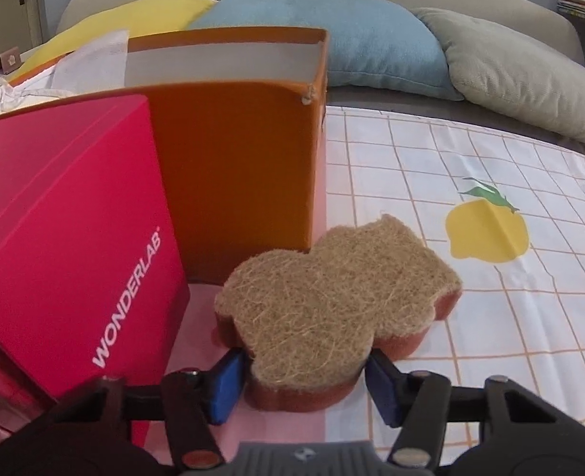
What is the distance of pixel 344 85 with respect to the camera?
1.596 feet

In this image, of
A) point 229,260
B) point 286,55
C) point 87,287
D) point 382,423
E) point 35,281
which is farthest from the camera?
point 286,55

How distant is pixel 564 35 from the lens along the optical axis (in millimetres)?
844

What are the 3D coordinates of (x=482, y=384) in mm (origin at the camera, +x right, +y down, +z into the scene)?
(98, 74, 154)

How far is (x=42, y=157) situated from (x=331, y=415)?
154mm

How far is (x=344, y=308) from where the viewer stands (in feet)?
0.502

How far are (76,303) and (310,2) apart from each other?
23.76 inches

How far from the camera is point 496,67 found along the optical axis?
400 mm

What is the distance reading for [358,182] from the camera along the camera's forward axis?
292 mm

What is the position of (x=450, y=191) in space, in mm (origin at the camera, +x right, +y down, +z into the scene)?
(136, -43, 288)

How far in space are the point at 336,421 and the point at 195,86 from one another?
0.153 meters

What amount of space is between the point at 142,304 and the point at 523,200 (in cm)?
32.3

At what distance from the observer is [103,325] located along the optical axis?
10.8cm

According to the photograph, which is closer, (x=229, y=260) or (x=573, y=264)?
(x=229, y=260)

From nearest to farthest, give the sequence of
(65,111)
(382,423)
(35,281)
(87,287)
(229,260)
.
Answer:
1. (35,281)
2. (87,287)
3. (65,111)
4. (382,423)
5. (229,260)

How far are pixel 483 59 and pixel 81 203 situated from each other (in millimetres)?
515

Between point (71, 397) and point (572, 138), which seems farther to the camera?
point (572, 138)

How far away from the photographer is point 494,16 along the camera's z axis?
0.876m

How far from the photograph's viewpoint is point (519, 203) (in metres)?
0.282

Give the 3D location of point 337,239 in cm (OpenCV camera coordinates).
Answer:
(2.4, 0.1, 18.7)

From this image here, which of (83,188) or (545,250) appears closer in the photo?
(83,188)

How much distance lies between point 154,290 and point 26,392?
82 millimetres

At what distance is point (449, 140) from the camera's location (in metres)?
0.361
